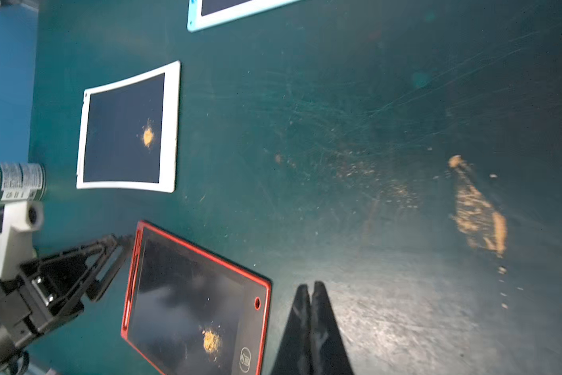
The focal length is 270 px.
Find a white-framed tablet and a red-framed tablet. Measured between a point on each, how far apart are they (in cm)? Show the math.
White-framed tablet: pixel (129, 114), depth ~ 40.0 cm
Red-framed tablet: pixel (195, 312), depth ~ 29.8 cm
Difference across the image ~ 26.3 cm
Depth difference = 40.0 - 29.8 = 10.2 cm
Straight-line distance = sqrt(difference across the image**2 + depth difference**2) = sqrt(26.3**2 + 10.2**2) = 28.2 cm
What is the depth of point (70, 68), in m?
0.520
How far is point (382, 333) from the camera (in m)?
0.204
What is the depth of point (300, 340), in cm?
6.9
